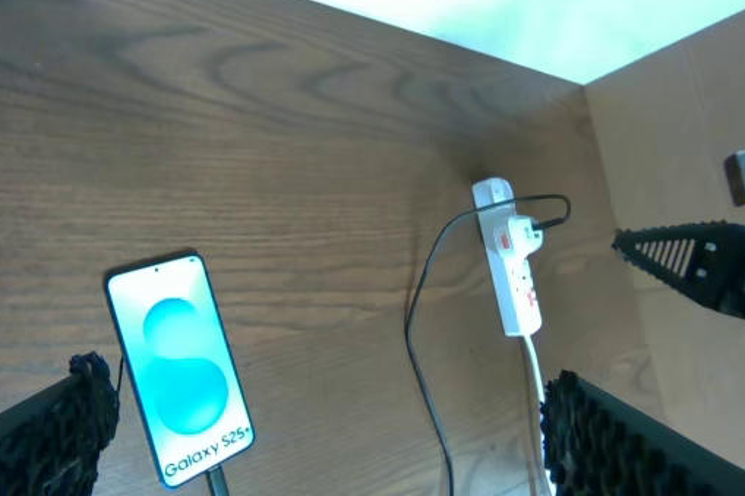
| the phone span across (centimeters) | 7.3 |
| the white adapter at (513, 239) or the phone in front | phone |
| est. length of the phone (centimeters) | 16.0 |
